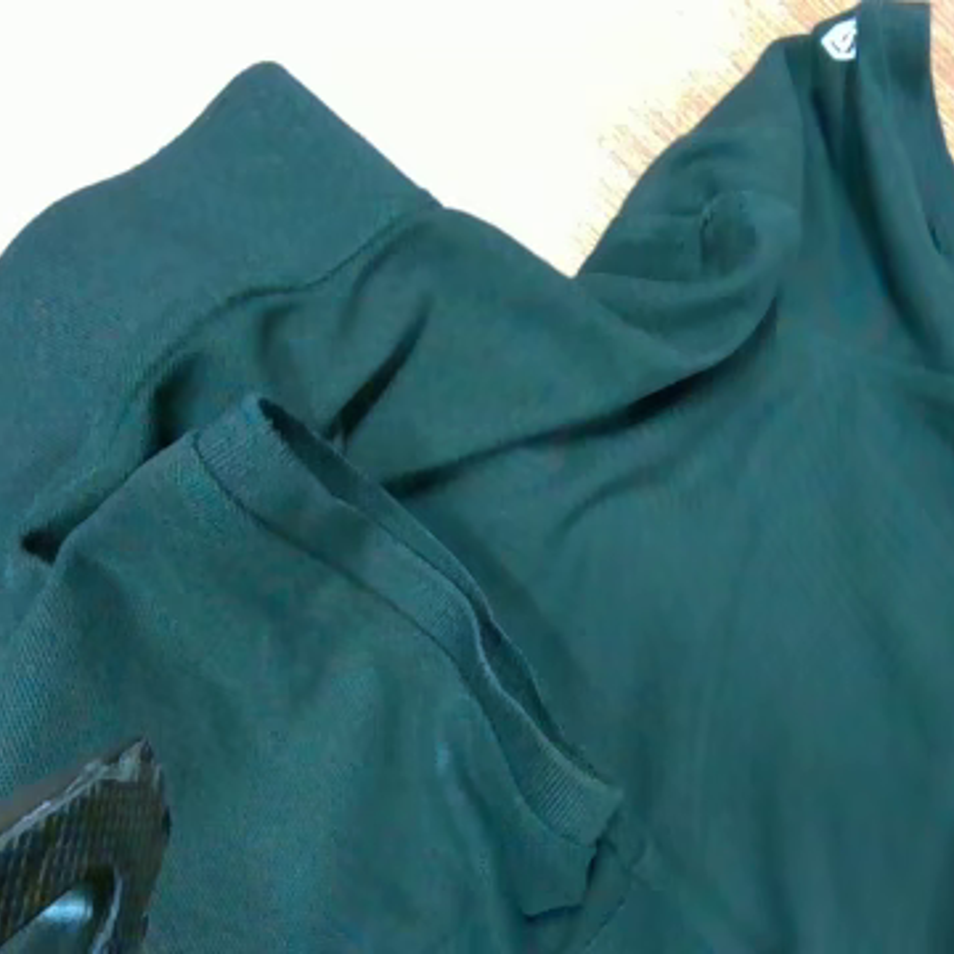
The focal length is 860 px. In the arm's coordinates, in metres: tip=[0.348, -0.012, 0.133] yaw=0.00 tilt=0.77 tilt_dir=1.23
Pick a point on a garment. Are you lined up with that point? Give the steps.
Garment: pixel (793, 597)
Where the gripper would land if lowered vertically: (422, 739)
Gap right in the picture ~ 0.116 m
Gap up in the picture ~ 0.042 m
Picture right, in the arm's axes = (cos(yaw), sin(yaw)) = (cos(0.00), sin(0.00)) = (1.000, 0.000)
Picture up, in the arm's axes = (-sin(yaw), cos(yaw)) = (0.000, 1.000)
Move = gap right * picture right + gap up * picture up = 0.116 * (1.000, 0.000) + 0.042 * (0.000, 1.000) = (0.116, 0.042) m
Goal = tip + move = (0.348, -0.012) + (0.116, 0.042) = (0.464, 0.030) m
Length of the move = sqrt(0.116**2 + 0.042**2) = 0.123 m
Lined up (within 0.02 m)? 0.123 >= 0.02, so no
